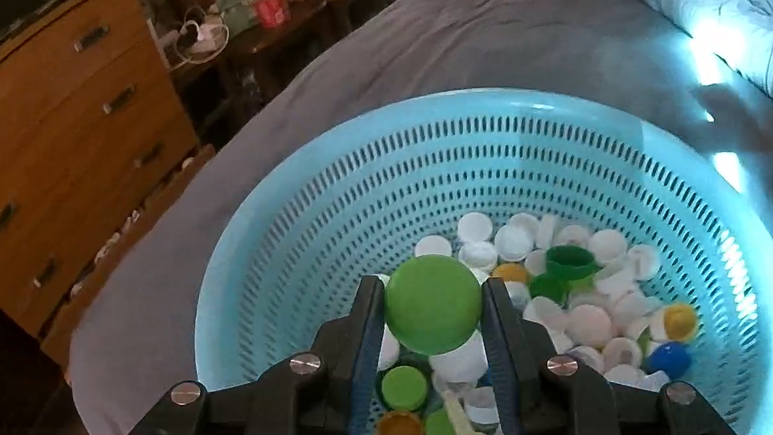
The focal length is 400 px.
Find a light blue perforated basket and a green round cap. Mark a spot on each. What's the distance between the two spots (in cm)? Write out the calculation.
Light blue perforated basket: at (346, 208), depth: about 30.7 cm
Green round cap: at (433, 306), depth: about 10.3 cm
Gap in the image plane: about 6.7 cm
Depth gap = 30.7 - 10.3 = 20.4 cm
Distance = sqrt(gap in the image plane^2 + depth gap^2) = sqrt(6.7^2 + 20.4^2) = 21.5 cm
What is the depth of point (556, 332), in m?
0.243
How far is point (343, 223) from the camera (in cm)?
30.7
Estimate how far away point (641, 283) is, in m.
0.280
